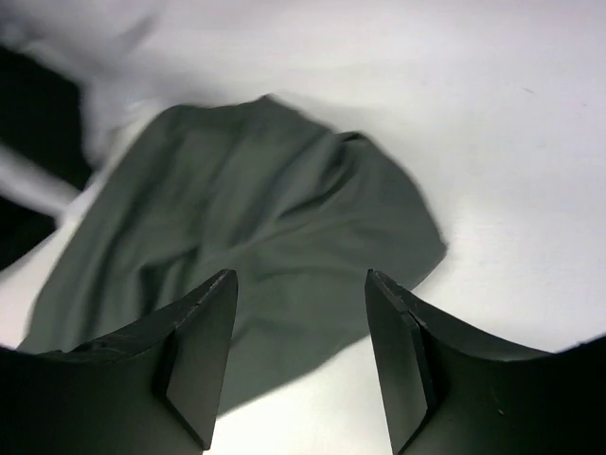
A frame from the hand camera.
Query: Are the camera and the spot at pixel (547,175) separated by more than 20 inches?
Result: No
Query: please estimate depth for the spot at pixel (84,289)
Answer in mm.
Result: It's 323 millimetres away.
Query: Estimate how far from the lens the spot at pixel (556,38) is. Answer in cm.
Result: 32.8 centimetres.
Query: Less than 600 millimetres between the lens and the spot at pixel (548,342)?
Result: Yes
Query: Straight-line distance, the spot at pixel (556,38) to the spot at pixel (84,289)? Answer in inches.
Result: Around 18.6 inches.
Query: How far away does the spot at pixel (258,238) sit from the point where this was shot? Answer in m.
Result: It's 0.315 metres away.
